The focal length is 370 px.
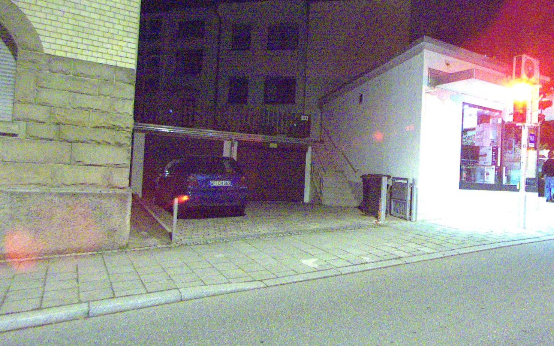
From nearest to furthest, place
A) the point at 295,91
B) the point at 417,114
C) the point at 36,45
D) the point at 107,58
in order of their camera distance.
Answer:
the point at 36,45 → the point at 107,58 → the point at 417,114 → the point at 295,91

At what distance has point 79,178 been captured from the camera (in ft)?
17.9

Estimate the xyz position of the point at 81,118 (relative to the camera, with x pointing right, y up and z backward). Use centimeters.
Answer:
(-279, 76, -543)

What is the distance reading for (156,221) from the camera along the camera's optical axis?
7.55m

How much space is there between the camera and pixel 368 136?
11.5m

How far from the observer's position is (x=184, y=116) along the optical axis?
41.5 ft

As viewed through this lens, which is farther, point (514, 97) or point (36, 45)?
point (514, 97)

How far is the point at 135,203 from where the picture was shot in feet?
31.9

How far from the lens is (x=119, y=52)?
5670 millimetres

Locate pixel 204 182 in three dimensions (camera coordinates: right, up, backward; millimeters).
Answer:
(-1559, -185, -8111)

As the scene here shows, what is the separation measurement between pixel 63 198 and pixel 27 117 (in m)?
1.14

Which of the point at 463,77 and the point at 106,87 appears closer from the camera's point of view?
the point at 106,87

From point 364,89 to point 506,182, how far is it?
4.97 m

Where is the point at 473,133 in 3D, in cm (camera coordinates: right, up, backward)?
(601, 116, -1094)

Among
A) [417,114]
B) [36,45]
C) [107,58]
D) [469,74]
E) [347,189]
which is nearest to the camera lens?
[36,45]

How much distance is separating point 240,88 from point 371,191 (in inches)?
591

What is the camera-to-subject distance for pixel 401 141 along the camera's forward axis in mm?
9452

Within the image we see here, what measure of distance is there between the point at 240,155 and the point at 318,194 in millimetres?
3025

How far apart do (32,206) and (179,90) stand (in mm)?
15215

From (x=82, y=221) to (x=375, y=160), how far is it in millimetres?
7991

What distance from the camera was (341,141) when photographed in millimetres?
13795

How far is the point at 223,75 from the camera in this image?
63.3ft
